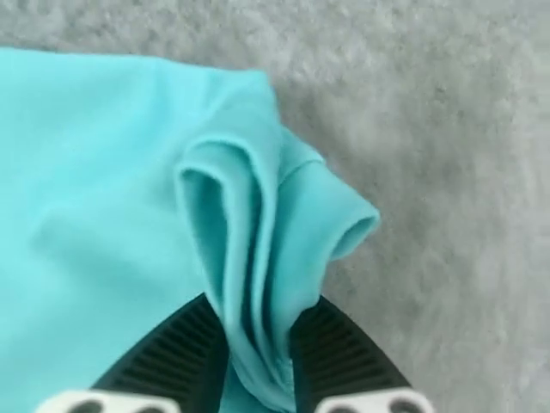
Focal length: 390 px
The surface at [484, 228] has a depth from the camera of seven inches.
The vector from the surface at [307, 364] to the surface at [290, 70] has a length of four inches.
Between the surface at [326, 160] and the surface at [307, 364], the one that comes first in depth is the surface at [307, 364].
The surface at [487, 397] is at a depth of eight inches.
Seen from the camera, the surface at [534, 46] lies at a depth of six inches.
